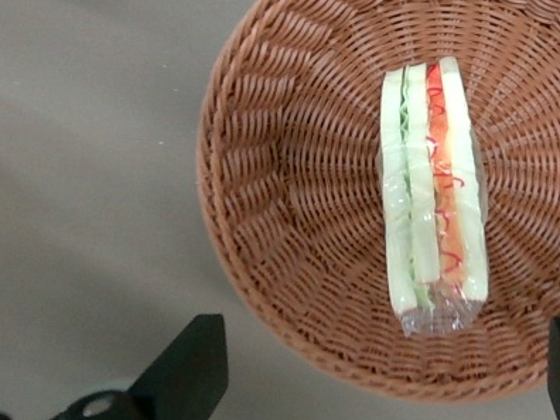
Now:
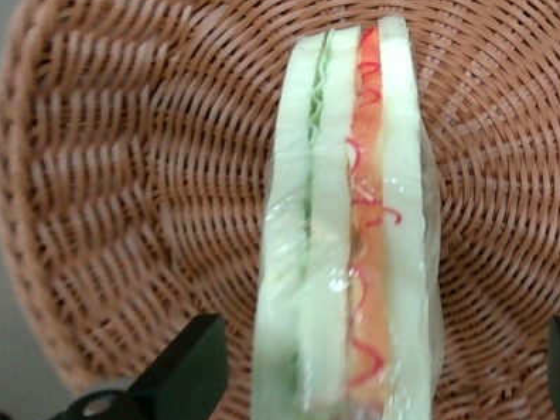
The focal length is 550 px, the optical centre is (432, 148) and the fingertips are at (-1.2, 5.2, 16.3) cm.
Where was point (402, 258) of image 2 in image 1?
[466, 205]
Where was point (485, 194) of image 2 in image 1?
[510, 171]
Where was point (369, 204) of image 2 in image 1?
[445, 175]
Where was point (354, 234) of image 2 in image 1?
[436, 193]
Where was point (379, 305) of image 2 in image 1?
[455, 231]
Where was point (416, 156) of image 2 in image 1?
[470, 146]
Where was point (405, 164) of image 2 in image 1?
[463, 152]
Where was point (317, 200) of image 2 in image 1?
[413, 174]
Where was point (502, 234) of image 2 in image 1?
[522, 197]
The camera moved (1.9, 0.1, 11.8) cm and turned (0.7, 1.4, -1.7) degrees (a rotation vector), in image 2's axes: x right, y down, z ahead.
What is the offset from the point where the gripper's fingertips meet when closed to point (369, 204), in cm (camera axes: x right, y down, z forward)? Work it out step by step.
Same point in image 1: (445, 175)
Lens distortion: small
Without the rotation = (445, 175) rotated by (-0.7, -1.4, 1.7) degrees = (431, 182)
Parallax in x = 431 - 369 = 62 px
Pixels from centre = 431 - 432 = -1 px
Depth = (focal length * move right - pixels from centre * move ahead) / parallax = (550 * 1.9 - (-1) * 11.8) / 62 = (1045 - (-11.8)) / 62 = 1056.8 / 62 = 17.0 cm
Right of the camera = (x - centre x) * depth / focal length = (369 - 432) * 17.0 / 550 = -1.9 cm
Down from the camera = (y - centre y) * depth / focal length = (204 - 148) * 17.0 / 550 = 1.7 cm
Offset = (right, down, depth) - fingertips = (-1.9, 1.7, 17.0) - (-1.2, 5.2, 16.3) = (-0.7, -3.5, 0.7) cm
Between the fingers? no
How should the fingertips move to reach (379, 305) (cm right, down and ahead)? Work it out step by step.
Same point in image 1: (455, 231)
Lens distortion: small
Without the rotation = (455, 231) rotated by (-0.7, -1.4, 1.7) degrees = (439, 238)
Parallax in y = 238 - 305 = -67 px
Pixels from centre = 238 - 148 = 90 px
Depth = (focal length * move down - pixels from centre * move ahead) / parallax = (550 * 0.1 - 90 * 11.8) / (-67) = (55 - 1062) / (-67) = -1007 / (-67) = 15.0 cm
Right of the camera = (x - centre x) * depth / focal length = (379 - 432) * 15.0 / 550 = -1.4 cm
Down from the camera = (y - centre y) * depth / focal length = (305 - 148) * 15.0 / 550 = 4.3 cm
Offset = (right, down, depth) - fingertips = (-1.4, 4.3, 15.0) - (-1.2, 5.2, 16.3) = (-0.2, -0.9, -1.3) cm
Between the fingers? maybe
